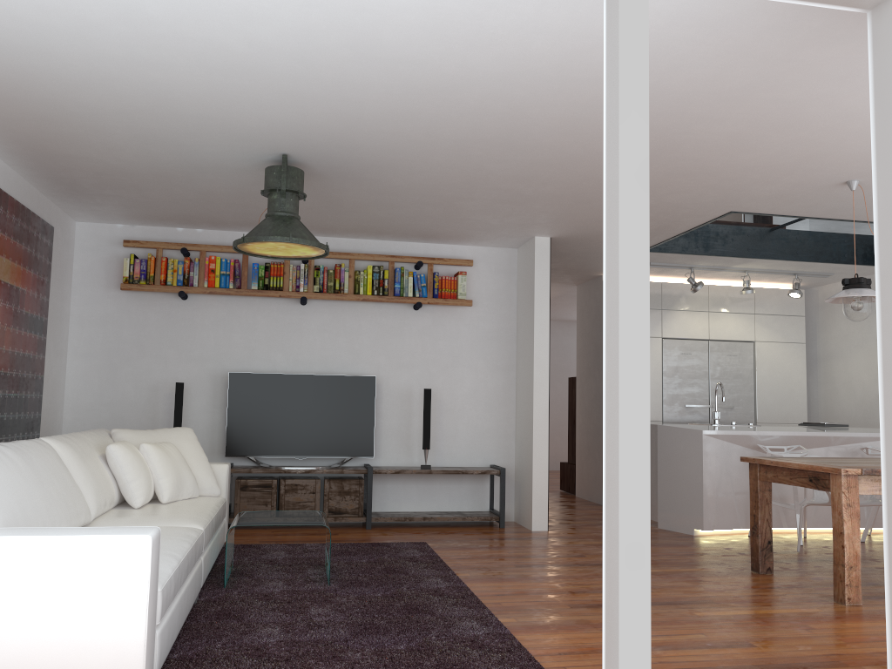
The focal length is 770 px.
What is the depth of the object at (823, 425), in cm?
738.0
